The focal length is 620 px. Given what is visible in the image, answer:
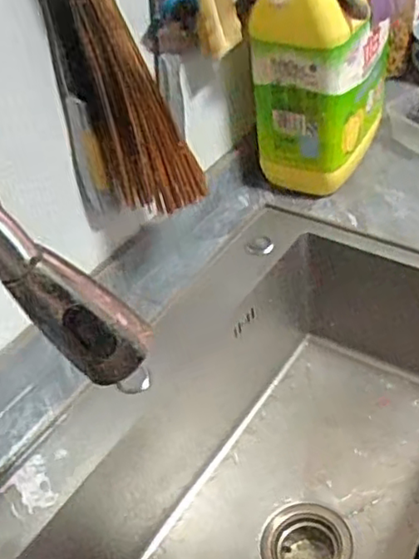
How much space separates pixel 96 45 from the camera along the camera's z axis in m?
0.611

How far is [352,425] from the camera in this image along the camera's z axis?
32.51 inches

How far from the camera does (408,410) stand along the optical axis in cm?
82.3

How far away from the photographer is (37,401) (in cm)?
67.4

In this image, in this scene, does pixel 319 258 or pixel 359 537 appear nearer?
pixel 359 537

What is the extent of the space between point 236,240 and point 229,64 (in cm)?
20.8

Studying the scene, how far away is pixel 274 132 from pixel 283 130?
13 mm

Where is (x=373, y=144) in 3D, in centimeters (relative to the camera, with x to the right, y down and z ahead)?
(24.6, -19.9, 94.9)

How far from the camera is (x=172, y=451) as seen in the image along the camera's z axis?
73.3 cm

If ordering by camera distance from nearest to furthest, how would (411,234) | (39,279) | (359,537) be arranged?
1. (39,279)
2. (359,537)
3. (411,234)

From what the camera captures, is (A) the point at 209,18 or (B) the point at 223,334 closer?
(A) the point at 209,18

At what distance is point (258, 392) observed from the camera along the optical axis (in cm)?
87.8

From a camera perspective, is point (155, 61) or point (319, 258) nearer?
point (155, 61)

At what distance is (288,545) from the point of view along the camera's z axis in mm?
753

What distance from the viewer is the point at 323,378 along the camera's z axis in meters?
0.884

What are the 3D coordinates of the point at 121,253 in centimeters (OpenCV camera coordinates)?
(-10.2, -2.8, 77.2)

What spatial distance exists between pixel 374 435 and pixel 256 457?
0.539 ft

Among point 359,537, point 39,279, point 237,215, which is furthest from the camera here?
point 237,215

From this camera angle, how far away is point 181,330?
2.607 ft

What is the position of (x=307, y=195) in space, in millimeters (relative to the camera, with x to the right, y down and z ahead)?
(136, -113, 876)

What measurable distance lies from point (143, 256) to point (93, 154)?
15.4 centimetres

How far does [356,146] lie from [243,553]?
553mm

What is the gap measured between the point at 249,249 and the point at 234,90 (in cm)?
20.2
